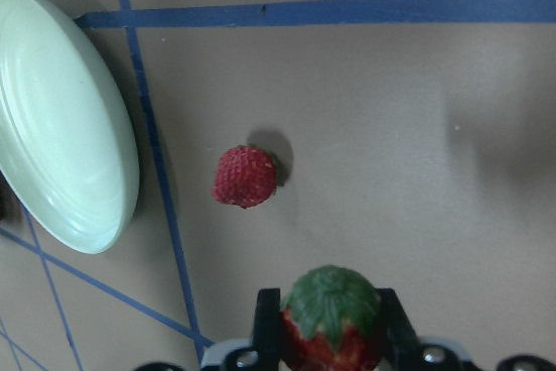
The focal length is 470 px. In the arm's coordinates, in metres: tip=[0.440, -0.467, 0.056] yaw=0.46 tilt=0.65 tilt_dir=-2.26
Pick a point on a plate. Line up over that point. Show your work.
Plate: at (49, 108)
Where the gripper would land: (402, 235)
Error right in the picture ≈ -0.279 m
Error up in the picture ≈ 0.023 m
Picture right, in the arm's axes = (cos(yaw), sin(yaw)) = (cos(0.46), sin(0.46)) = (0.896, 0.444)
Picture up, in the arm's axes = (-sin(yaw), cos(yaw)) = (-0.444, 0.896)
Move = error right × picture right + error up × picture up = -0.279 × (0.896, 0.444) + 0.023 × (-0.444, 0.896) = (-0.260, -0.103) m
Target = tip + move = (0.440, -0.467) + (-0.260, -0.103) = (0.180, -0.570) m
Length of the move = √((-0.260)² + (-0.103)²) = 0.280 m
Lined up before moving (within 0.02 m)? 0.280 ≥ 0.02, so no
